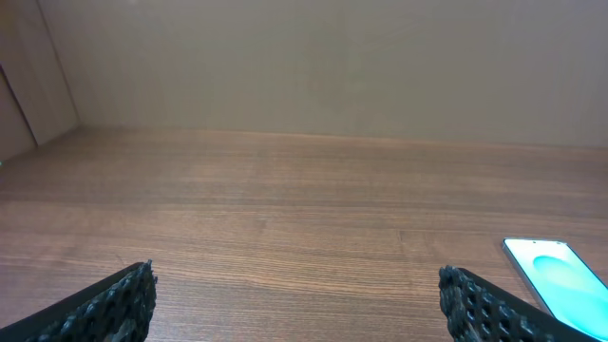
the phone side relative to gripper (left/right): right
depth reading for the phone: 30 cm
